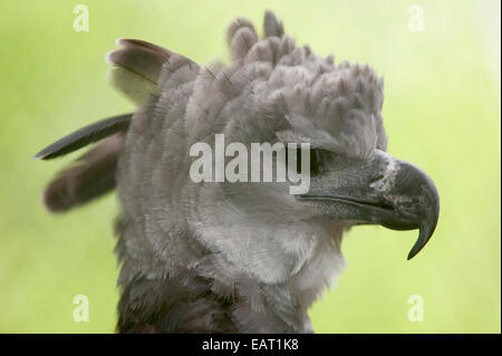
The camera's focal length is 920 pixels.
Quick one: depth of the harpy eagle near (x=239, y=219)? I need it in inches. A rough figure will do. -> 17 in
